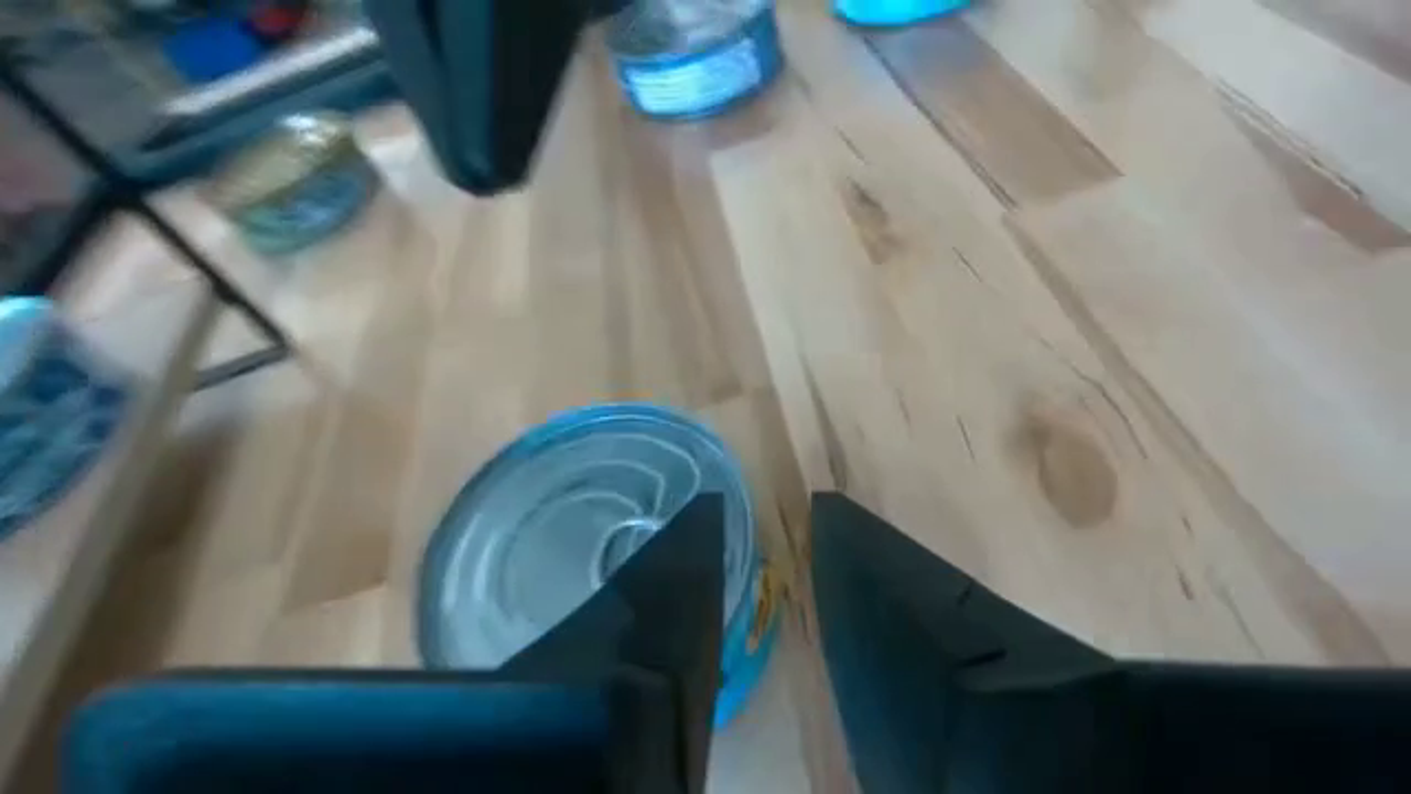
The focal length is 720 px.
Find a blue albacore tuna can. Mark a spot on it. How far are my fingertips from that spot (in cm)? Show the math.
Where the fingertips would meet: pixel (776, 528), depth: about 11.0 cm
Blue albacore tuna can: pixel (697, 54), depth: about 32.2 cm
Ahead = object depth - fingertip depth = 32.2 - 11.0 = 21.2 cm
Right of the fingertips: about -1.6 cm
Down from the fingertips: about -17.7 cm
Straight-line distance = sqrt(ahead^2 + right^2 + down^2) = sqrt(21.2^2 + (-1.6)^2 + (-17.7)^2) = 27.7 cm
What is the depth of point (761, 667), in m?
0.171
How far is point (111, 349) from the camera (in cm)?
27.6
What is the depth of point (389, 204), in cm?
38.6
